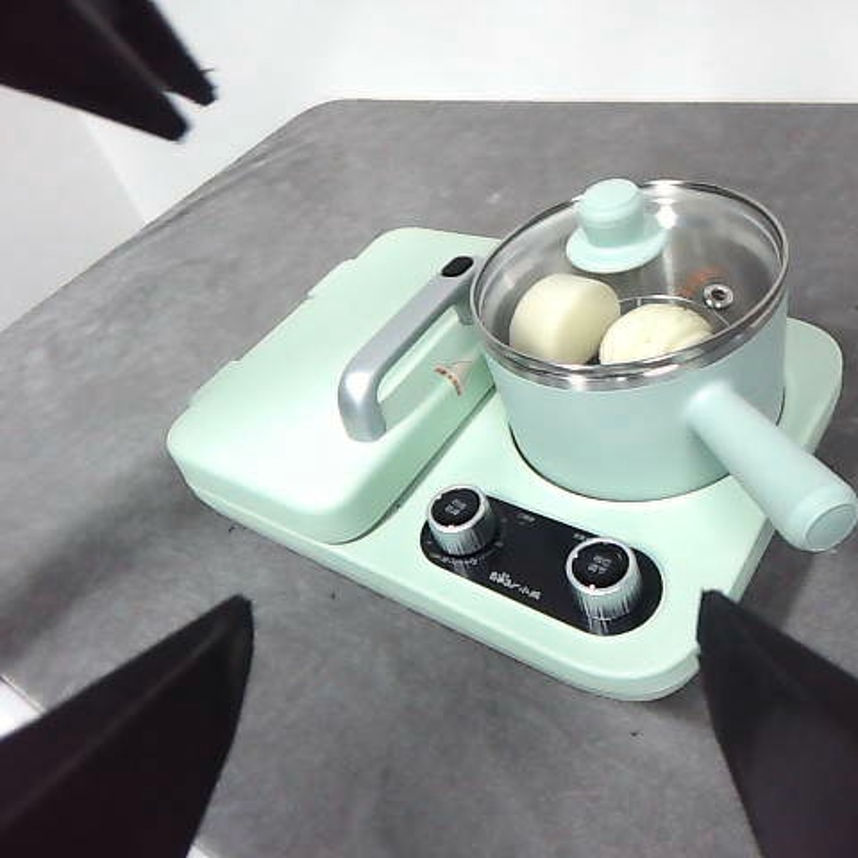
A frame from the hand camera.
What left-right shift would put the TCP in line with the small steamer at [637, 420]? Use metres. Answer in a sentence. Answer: The sideways correction needed to align the end effector with the small steamer at [637, 420] is 0.076 m right.
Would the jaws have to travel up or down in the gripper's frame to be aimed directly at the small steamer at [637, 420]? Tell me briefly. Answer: Shift down.
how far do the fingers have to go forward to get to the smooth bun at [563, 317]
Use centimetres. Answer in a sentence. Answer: In the pointing direction, the distance still to close between the jaws and the smooth bun at [563, 317] is 31.8 cm.
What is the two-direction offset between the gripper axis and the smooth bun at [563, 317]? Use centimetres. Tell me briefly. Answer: The gripper should go 4.9 cm right and 2.9 cm down.
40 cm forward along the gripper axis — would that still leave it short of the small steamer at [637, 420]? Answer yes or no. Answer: No.
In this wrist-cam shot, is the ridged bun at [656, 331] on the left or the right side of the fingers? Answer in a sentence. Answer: From the hand's current position, the ridged bun at [656, 331] is to the right.
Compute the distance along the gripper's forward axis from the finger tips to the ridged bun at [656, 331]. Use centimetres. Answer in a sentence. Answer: To be level with the ridged bun at [656, 331], the gripper must still advance 28.7 cm.
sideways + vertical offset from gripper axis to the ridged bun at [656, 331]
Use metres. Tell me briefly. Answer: Shift 0.092 m right and 0.029 m down.
